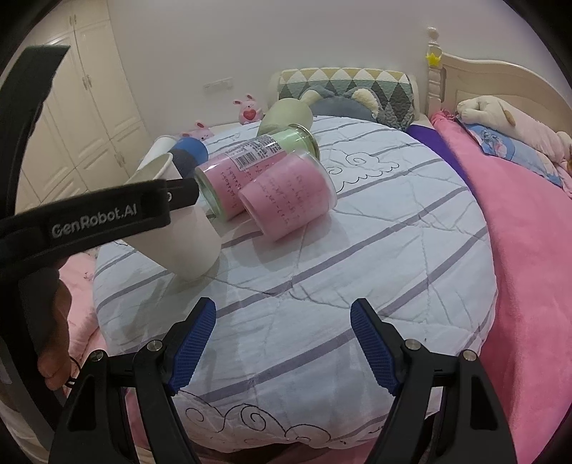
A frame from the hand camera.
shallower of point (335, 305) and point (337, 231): point (335, 305)
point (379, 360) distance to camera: 7.5 centimeters
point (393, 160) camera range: 26.5 centimeters
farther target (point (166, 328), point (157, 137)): point (157, 137)
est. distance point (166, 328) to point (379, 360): 15.7 centimeters
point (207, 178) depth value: 19.0 centimeters
